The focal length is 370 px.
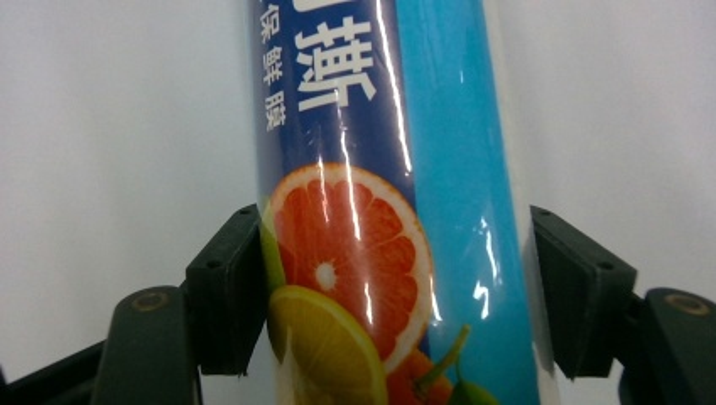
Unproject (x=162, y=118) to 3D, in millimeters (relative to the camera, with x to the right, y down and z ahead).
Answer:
(-60, -26, 113)

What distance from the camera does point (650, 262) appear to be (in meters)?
0.117

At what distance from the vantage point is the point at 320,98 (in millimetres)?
53

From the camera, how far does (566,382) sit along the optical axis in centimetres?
10.0

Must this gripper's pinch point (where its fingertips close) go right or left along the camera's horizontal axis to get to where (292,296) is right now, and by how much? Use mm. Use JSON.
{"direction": "left", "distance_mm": 18}

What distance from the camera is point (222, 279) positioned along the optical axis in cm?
5.8

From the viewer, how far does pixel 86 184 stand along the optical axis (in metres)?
0.109

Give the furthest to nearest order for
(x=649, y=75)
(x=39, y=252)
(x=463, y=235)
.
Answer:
1. (x=649, y=75)
2. (x=39, y=252)
3. (x=463, y=235)

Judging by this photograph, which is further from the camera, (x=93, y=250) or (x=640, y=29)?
(x=640, y=29)

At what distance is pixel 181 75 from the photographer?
4.55 inches

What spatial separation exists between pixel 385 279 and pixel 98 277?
0.098m

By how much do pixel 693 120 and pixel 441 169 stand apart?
0.129 metres

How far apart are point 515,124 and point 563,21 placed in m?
0.043

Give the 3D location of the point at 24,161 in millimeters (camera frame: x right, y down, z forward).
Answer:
(-99, -12, 109)

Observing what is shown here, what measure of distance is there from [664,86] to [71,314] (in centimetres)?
20.1

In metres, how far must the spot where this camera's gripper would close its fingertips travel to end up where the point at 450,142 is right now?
0.063

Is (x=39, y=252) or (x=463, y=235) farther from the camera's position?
(x=39, y=252)

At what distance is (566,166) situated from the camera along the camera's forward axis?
119mm

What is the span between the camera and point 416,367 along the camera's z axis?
0.151ft

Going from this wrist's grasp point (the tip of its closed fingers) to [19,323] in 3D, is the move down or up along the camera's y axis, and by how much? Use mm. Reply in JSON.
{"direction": "down", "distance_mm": 28}

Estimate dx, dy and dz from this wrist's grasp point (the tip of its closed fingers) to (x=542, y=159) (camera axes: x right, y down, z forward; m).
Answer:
(0.052, -0.020, 0.007)

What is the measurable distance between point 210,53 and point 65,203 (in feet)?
0.207

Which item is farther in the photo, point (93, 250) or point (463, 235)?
point (93, 250)

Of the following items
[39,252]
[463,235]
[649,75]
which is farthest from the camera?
[649,75]

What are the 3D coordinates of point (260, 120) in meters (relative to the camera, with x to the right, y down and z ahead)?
(-0.016, -0.013, 0.061)

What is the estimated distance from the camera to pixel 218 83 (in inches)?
4.57

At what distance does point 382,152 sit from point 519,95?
0.092 meters
